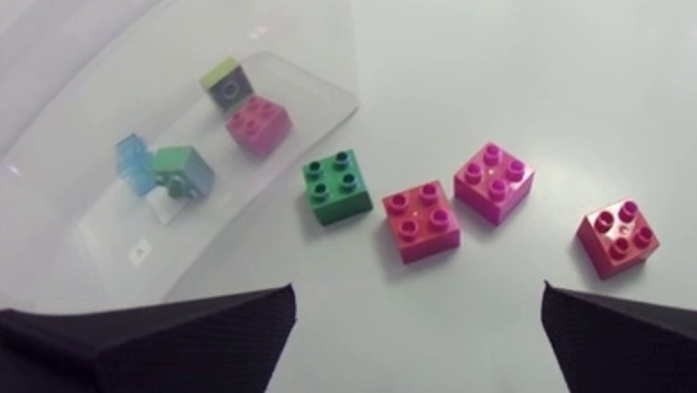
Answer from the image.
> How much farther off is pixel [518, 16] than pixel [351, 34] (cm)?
6.9
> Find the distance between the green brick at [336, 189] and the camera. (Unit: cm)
21.9
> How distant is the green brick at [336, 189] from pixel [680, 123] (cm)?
23.8
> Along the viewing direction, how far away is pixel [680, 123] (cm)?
20.6
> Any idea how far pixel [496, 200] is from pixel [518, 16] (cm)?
19.9
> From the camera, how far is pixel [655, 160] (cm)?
19.8
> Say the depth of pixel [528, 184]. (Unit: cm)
20.2
